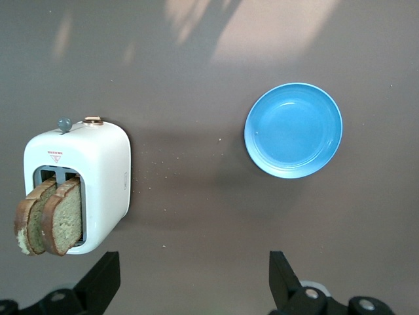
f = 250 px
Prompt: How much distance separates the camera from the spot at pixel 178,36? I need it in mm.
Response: 502

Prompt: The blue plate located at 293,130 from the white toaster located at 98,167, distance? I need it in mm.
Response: 388

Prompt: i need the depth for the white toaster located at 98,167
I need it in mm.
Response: 424

